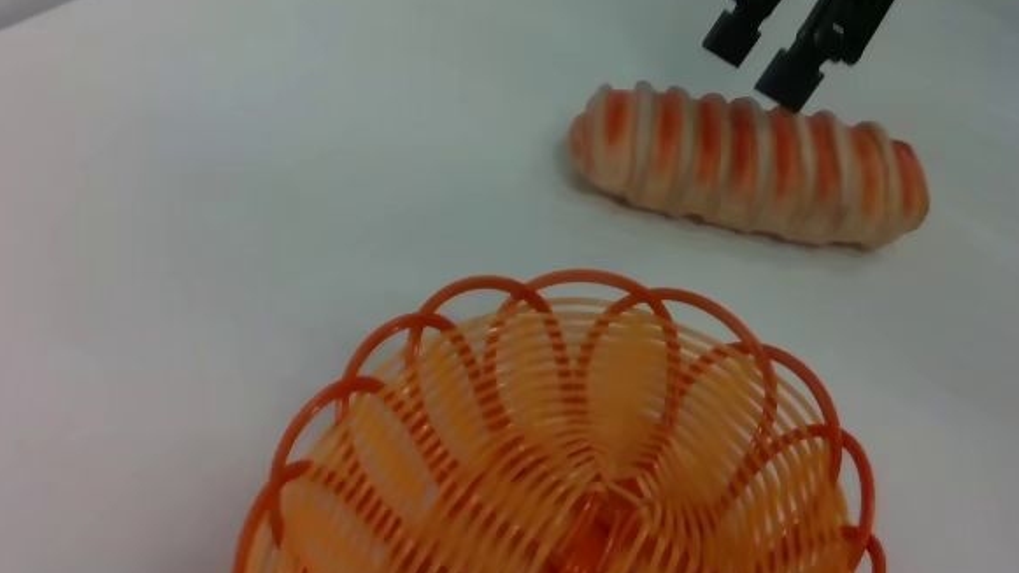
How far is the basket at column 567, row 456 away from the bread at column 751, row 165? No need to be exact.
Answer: 151 mm
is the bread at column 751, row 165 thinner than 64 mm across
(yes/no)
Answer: yes
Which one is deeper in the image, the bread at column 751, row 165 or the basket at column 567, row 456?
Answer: the bread
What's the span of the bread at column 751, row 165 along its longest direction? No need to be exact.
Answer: 137 mm
